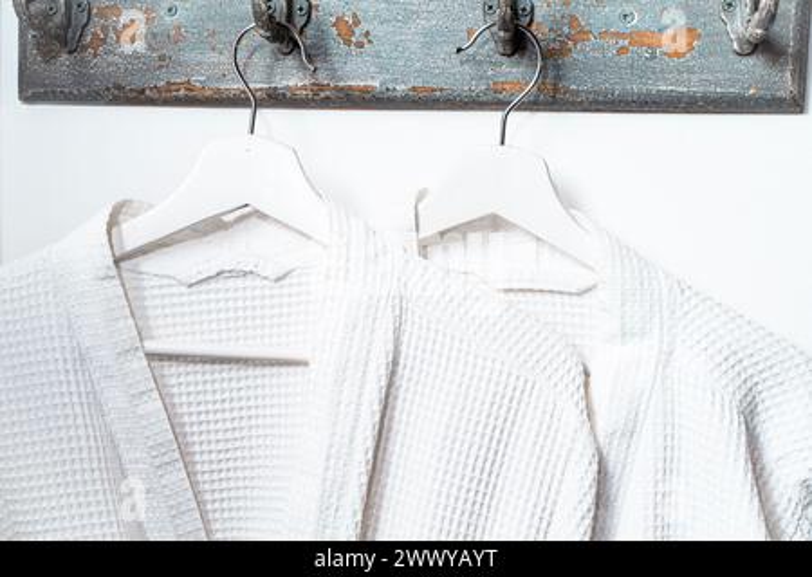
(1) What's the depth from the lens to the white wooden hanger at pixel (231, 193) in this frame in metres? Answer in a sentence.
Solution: The z-distance from the camera to the white wooden hanger at pixel (231, 193) is 1.130m.
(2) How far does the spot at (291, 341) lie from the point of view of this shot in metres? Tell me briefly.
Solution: From the lens, the spot at (291, 341) is about 1.142m away.
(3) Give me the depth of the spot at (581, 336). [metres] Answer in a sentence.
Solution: The distance between the lens and the spot at (581, 336) is 1.137m.
